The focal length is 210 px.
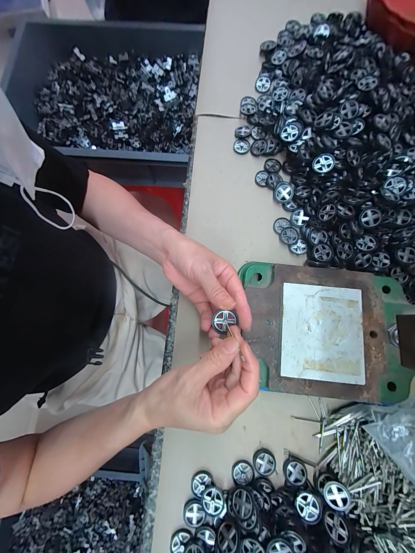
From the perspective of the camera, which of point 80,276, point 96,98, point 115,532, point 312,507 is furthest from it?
point 115,532

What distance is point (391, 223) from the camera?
28.6 centimetres

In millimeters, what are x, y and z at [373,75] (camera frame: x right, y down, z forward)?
(251, -304, 314)

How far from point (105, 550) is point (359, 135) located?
47.33 inches

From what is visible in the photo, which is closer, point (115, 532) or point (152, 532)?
point (152, 532)

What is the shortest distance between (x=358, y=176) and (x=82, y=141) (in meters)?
0.623

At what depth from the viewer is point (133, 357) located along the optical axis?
0.438m

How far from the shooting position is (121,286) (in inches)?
16.11

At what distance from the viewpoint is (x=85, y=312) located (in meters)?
0.345

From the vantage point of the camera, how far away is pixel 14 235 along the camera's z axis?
182mm

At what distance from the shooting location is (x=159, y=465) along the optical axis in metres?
0.262

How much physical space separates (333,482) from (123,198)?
1.473ft

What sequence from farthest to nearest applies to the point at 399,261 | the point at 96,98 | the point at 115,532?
the point at 115,532 > the point at 96,98 > the point at 399,261

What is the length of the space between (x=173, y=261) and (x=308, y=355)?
0.189 m

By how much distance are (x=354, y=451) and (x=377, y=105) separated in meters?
0.465

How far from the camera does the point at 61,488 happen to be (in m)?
0.232

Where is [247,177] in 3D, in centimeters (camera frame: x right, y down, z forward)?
(6.4, -15.9, 33.4)

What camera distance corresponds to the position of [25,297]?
0.919 feet

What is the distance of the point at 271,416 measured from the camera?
0.272m

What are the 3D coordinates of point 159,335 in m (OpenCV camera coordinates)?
(-0.122, 0.149, 0.520)

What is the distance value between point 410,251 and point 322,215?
0.403 ft

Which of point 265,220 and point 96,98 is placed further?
point 96,98

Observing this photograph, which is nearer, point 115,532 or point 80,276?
point 80,276
